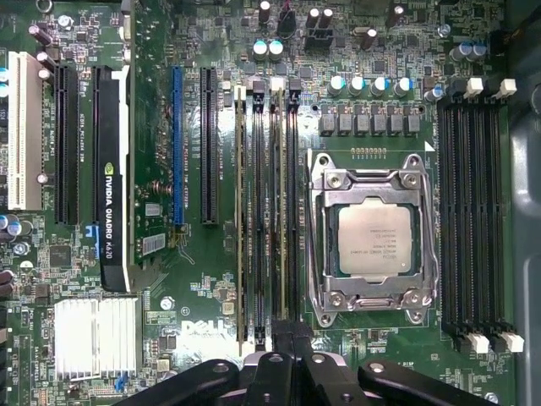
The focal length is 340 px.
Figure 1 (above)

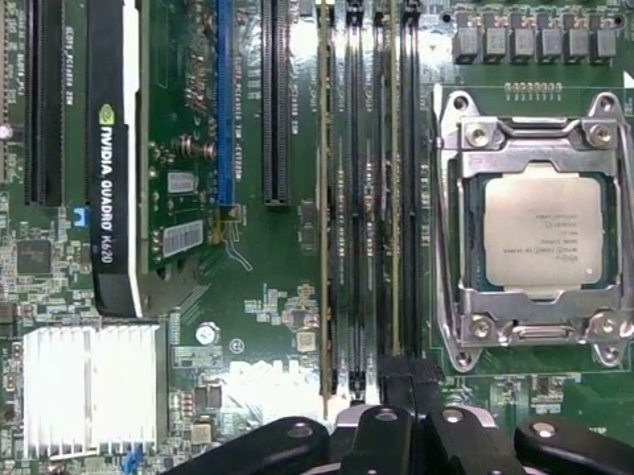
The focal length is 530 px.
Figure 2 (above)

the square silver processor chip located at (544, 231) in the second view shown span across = 4.4 centimeters
